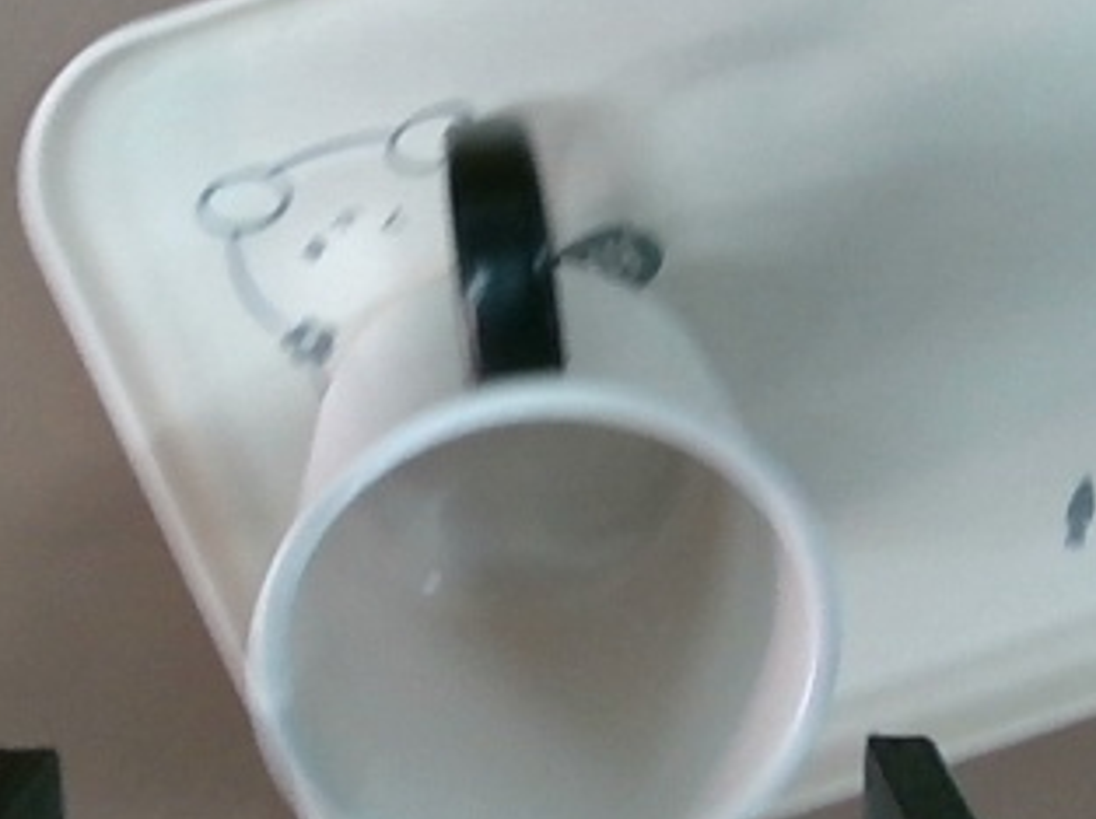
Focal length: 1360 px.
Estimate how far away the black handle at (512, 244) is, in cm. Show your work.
Physical size ≈ 1.5 cm
Opposite edges: (456, 251), (550, 241)
Apparent size = √((550 − 456)² + (251 − 241)²) = 95 px
Distance = focal length × physical size / apparent size = 1360 × 1.5 / 95 = 21.5 cm
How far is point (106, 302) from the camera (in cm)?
28.0
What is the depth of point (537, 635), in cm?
29.6
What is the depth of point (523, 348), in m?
0.215
